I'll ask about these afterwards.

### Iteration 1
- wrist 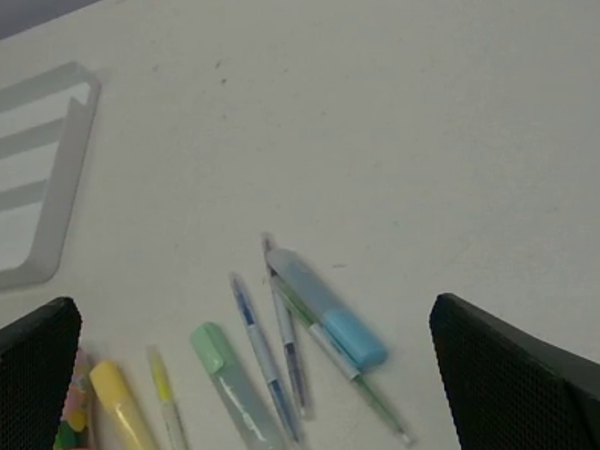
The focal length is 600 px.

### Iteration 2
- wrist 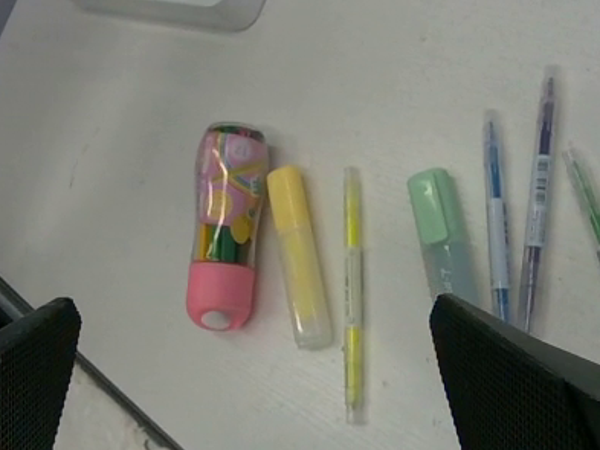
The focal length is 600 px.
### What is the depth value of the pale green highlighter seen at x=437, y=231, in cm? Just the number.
33.3

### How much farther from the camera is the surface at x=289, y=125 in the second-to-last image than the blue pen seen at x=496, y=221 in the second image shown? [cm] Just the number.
21.9

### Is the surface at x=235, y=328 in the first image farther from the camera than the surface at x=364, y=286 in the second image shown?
yes

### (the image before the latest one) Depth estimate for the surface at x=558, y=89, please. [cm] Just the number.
44.1

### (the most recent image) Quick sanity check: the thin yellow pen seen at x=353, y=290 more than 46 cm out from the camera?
no

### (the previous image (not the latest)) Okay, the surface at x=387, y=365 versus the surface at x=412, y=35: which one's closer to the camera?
surface at x=387, y=365

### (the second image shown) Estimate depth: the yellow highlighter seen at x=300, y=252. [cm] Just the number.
37.1

